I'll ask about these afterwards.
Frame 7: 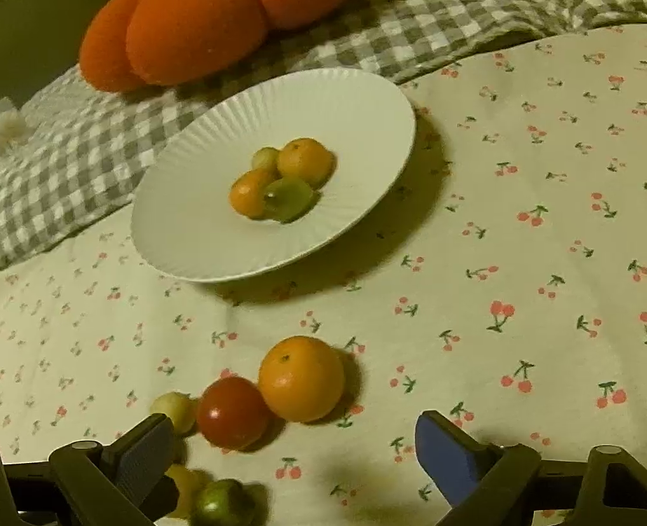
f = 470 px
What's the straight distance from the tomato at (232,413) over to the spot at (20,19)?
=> 97.2cm
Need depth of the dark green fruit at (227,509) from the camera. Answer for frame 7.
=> 18.4cm
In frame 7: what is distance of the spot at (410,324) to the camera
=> 23.2cm
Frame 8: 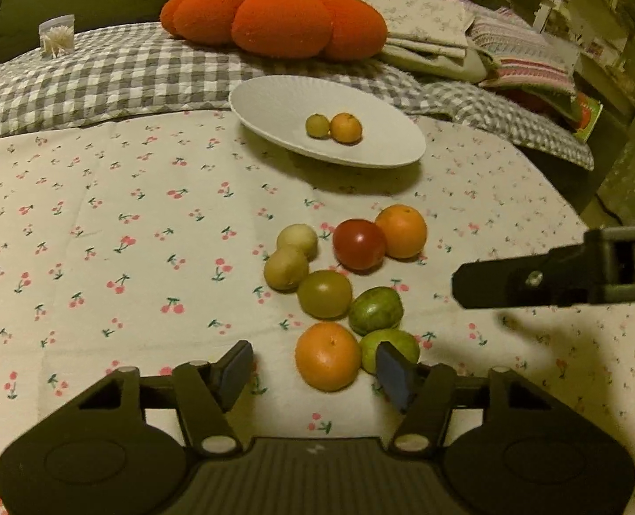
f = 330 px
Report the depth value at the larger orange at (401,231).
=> 22.5cm
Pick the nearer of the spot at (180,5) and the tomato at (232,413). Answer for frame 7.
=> The tomato at (232,413)
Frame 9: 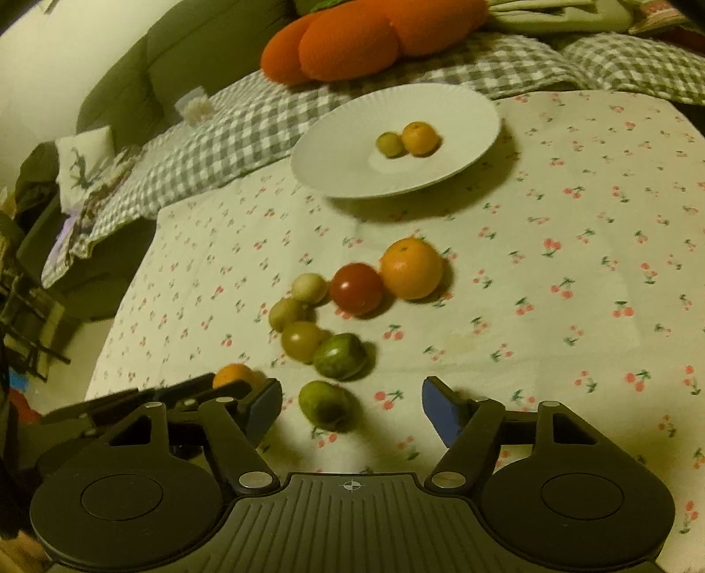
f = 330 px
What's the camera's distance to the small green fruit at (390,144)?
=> 29.7cm
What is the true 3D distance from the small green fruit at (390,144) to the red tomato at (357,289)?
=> 17.4cm
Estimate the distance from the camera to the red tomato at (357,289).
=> 21.2cm
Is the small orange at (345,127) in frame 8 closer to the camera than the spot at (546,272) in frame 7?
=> No
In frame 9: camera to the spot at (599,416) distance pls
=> 12.9cm
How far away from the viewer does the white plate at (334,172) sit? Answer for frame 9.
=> 30.0cm
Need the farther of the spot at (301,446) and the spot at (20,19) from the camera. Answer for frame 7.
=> The spot at (20,19)
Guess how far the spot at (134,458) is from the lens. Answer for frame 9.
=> 5.4cm
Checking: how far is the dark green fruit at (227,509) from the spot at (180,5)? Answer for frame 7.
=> 36.4cm
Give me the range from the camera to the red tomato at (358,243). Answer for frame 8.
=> 21.1cm
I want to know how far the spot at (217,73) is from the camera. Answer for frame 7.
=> 40.9cm
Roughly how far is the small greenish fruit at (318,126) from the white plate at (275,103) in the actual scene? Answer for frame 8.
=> 6.1cm
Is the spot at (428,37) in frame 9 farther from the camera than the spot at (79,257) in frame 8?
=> Yes
